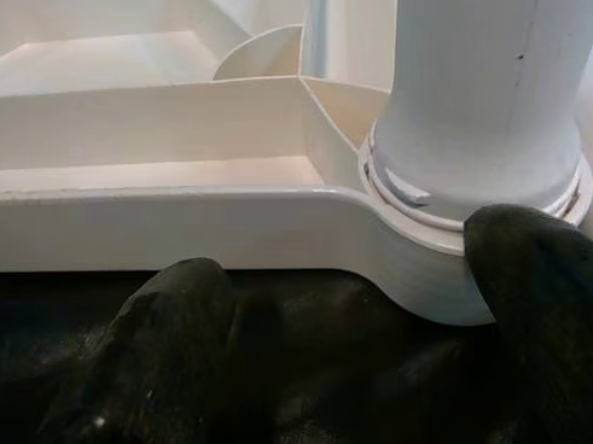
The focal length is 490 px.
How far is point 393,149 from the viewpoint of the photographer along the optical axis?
9.8 centimetres

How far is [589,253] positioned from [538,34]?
0.033 m

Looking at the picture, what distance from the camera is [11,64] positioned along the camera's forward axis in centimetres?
21.9

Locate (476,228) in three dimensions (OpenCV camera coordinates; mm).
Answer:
(37, 1, 100)

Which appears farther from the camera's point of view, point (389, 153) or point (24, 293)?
point (24, 293)

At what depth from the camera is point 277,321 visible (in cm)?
12.0

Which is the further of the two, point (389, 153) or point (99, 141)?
point (99, 141)

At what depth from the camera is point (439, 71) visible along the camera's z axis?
0.278 ft

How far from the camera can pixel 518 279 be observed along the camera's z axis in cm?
7.5

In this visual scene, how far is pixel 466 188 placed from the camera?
4.01 inches

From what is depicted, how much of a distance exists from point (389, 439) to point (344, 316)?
2.9 cm

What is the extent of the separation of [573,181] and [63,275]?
12.7cm

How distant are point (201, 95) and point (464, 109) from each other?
79 mm

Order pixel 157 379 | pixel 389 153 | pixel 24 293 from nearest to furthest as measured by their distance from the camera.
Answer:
1. pixel 157 379
2. pixel 389 153
3. pixel 24 293

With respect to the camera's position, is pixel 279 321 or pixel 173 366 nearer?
pixel 173 366

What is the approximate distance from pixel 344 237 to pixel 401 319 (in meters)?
0.026

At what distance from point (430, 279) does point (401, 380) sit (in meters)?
0.025

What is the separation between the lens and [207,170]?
15.1 cm

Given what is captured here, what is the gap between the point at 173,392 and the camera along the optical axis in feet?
0.210

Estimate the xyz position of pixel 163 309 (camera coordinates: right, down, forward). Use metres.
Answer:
(-0.019, 0.012, 0.071)

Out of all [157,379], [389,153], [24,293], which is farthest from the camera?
[24,293]

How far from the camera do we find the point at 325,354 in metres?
0.116

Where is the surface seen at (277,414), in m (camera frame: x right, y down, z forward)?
(-0.004, 0.042, 0.108)
